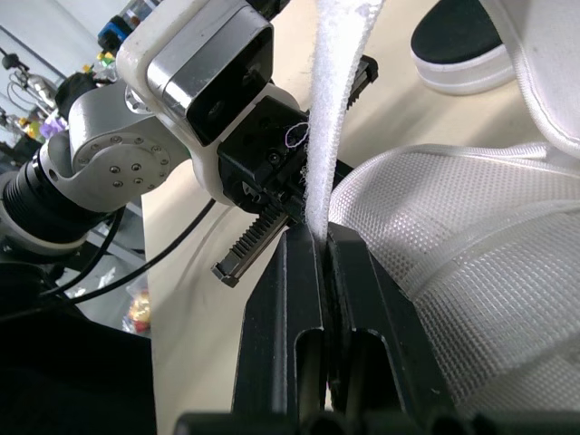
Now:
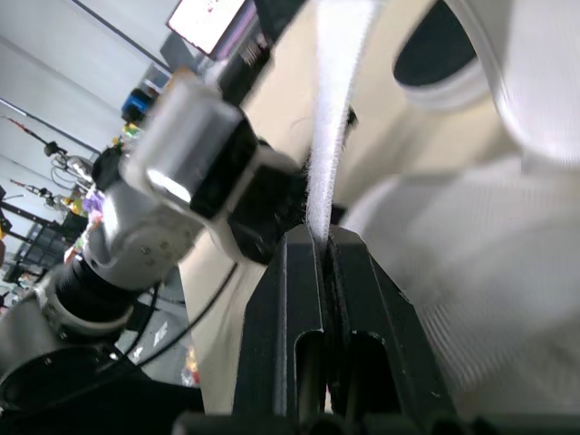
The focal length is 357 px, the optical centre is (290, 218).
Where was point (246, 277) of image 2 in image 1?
[218, 226]
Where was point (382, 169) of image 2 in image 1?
[383, 138]
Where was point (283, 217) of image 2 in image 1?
[287, 156]
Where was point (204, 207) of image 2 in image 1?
[206, 125]
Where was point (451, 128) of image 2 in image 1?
[462, 108]
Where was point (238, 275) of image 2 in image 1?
[210, 223]
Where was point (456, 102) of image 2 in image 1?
[472, 84]
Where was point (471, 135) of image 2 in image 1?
[482, 118]
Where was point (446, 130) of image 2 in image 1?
[456, 109]
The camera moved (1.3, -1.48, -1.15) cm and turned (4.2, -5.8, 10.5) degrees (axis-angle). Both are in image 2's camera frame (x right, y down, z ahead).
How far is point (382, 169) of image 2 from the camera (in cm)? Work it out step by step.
Match in image 1: (383, 138)
Lens distortion: small
Corrected for the turn = (383, 138) rotated by (-4.2, 5.8, -10.5) degrees = (407, 144)
Shift in x = 407 - 382 = 25 px
Pixels from centre = 407 - 290 = 117 px
Depth = (focal length · move right - pixels from centre · move ahead) / shift = (357 · 1.3 - 117 · (-1.15)) / 25 = (464.1 - (-134.55)) / 25 = 598.65 / 25 = 23.9 cm
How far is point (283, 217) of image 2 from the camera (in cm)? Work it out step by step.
Match in image 1: (287, 156)
Lens distortion: small
Corrected for the turn = (287, 156) rotated by (-4.2, 5.8, -10.5) degrees = (314, 181)
Shift in y = 181 - 217 = -36 px
Pixels from centre = 181 - 218 = -37 px
Depth = (focal length · move down - pixels from centre · move ahead) / shift = (357 · (-1.48) - (-37) · (-1.15)) / (-36) = (-528.36 - 42.55) / (-36) = -570.91 / (-36) = 15.9 cm
